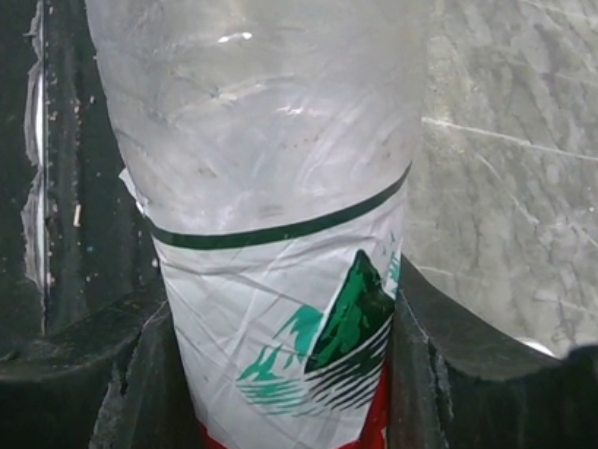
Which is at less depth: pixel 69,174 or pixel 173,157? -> pixel 173,157
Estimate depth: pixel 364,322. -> ~9.0 centimeters
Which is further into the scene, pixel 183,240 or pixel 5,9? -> pixel 5,9
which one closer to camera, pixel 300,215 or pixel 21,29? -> pixel 300,215
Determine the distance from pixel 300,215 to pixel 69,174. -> ~26.9 centimeters
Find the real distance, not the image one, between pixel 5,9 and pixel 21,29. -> ~1.7 centimeters
